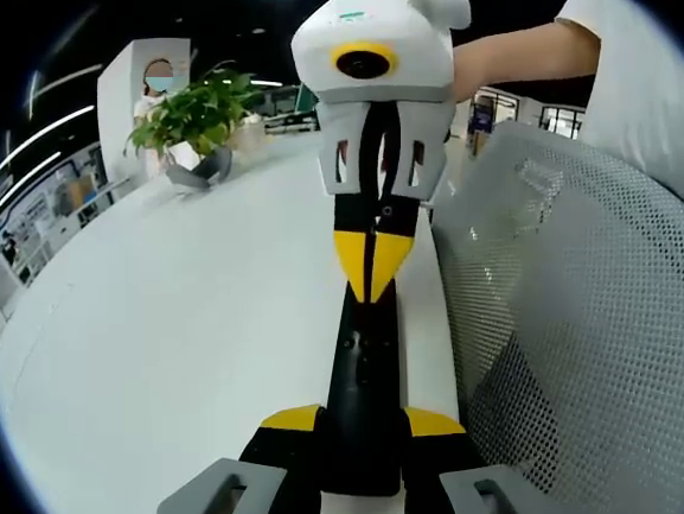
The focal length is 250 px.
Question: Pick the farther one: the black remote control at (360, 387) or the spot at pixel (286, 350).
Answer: spot at pixel (286, 350)

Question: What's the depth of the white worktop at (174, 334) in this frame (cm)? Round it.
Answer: 17

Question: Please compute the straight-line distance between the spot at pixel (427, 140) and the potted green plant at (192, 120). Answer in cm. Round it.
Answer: 59

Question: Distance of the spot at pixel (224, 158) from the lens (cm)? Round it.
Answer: 52

